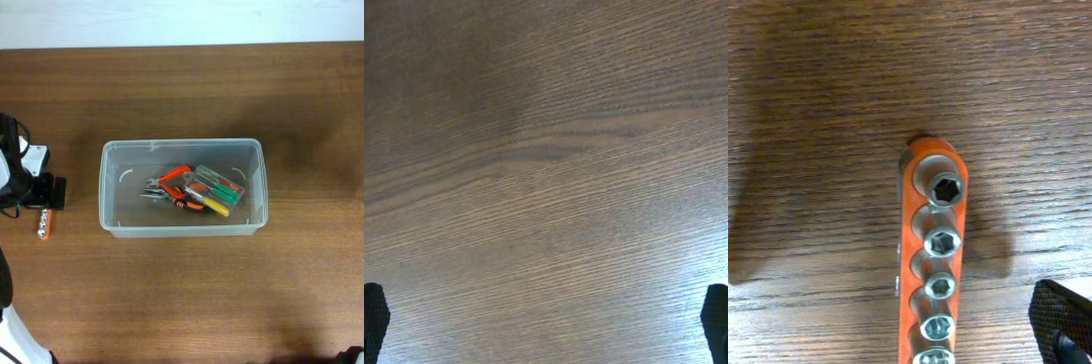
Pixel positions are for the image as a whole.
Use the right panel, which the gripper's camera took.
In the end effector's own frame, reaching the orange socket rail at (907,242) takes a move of 1 cm right, 2 cm up and 0 cm back.
